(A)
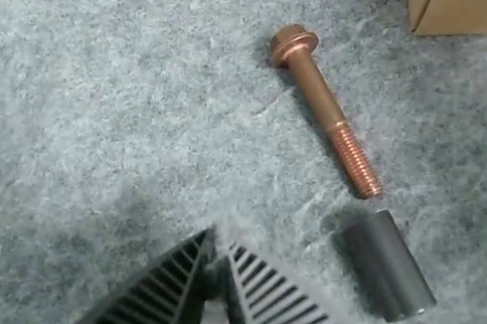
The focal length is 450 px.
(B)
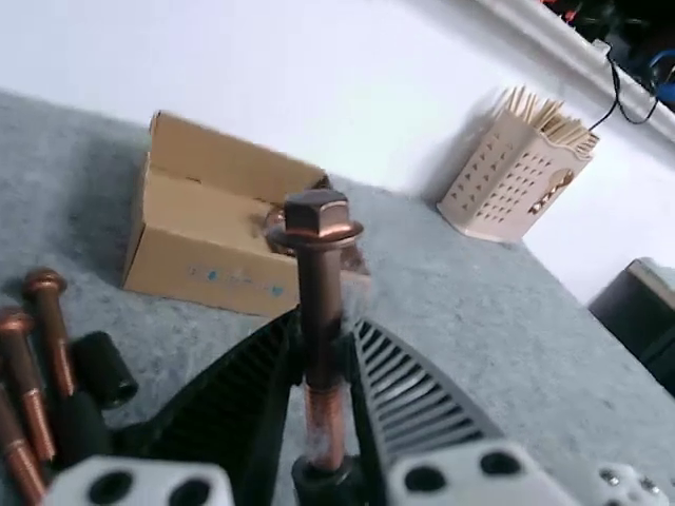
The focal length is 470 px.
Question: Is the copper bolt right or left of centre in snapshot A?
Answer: right

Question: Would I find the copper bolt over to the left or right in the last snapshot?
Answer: left

